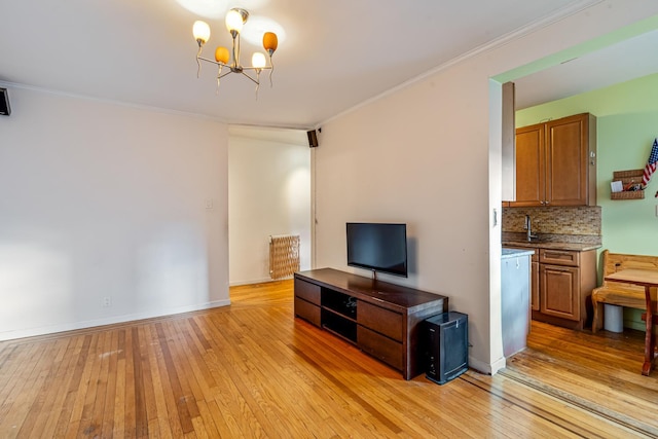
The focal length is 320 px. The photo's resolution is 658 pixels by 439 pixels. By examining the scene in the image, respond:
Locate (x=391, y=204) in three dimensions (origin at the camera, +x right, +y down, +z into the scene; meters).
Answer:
(0.67, -0.17, 3.40)

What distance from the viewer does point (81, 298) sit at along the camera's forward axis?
11.7 ft

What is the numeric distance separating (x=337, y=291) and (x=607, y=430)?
7.04 ft

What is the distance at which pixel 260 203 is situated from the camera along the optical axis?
5.94 metres

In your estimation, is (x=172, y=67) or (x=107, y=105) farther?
(x=107, y=105)

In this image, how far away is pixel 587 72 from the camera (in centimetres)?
308

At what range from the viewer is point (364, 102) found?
12.2 feet

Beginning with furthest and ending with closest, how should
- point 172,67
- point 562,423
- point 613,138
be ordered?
point 613,138, point 172,67, point 562,423

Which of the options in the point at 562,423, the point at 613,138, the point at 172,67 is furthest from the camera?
the point at 613,138

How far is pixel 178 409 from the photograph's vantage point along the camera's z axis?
2084 millimetres

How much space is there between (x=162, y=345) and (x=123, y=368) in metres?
0.46

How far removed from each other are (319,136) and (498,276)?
3.07 meters

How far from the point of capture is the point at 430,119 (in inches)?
115

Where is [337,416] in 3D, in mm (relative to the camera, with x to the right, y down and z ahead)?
(55, 1250, 2006)

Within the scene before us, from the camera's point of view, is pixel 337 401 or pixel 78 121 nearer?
pixel 337 401

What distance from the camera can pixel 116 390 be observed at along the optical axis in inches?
91.2

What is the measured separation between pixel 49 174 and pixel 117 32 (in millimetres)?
2063

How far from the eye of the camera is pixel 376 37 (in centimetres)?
236

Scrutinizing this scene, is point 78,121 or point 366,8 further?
point 78,121

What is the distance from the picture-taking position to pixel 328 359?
281cm

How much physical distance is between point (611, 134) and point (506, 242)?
63.6 inches

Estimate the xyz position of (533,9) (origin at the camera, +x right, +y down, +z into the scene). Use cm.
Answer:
(130, -134, 202)

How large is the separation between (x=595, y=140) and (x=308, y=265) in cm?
491
